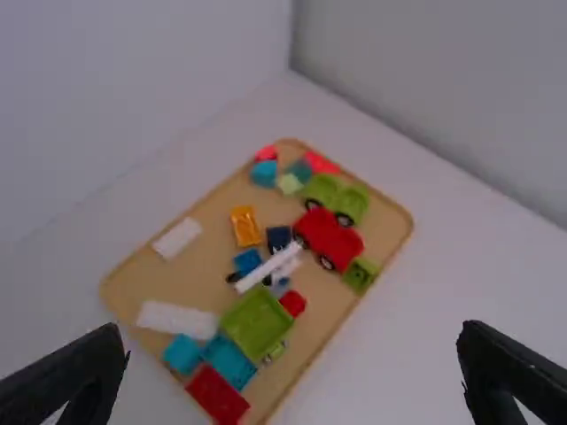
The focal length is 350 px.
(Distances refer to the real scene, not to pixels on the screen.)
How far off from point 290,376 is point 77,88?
425 mm

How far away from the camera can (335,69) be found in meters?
0.672

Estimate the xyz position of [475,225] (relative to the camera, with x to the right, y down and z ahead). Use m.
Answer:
(0.285, 0.015, 0.532)

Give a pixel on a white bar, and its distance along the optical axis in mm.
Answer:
[268,268], 422 mm

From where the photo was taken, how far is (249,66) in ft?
2.057

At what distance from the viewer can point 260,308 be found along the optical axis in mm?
397

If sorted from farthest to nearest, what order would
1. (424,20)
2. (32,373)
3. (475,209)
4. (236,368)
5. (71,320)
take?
(475,209), (424,20), (71,320), (236,368), (32,373)

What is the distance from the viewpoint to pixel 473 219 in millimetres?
538

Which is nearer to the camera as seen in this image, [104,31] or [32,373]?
[32,373]

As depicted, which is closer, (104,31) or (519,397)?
(519,397)

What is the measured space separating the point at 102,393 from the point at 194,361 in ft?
1.055

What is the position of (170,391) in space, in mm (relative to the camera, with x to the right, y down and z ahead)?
(-133, 195, 380)

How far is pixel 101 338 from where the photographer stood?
84 mm

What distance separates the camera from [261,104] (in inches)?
25.88

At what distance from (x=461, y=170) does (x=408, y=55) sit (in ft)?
0.698

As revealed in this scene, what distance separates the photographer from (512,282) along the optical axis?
481 mm

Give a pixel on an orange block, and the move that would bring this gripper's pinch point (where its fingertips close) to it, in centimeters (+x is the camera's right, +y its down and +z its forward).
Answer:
[244, 227], offset (-6.4, -1.9, 38.0)

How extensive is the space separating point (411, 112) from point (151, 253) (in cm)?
49.3

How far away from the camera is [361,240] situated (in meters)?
0.470
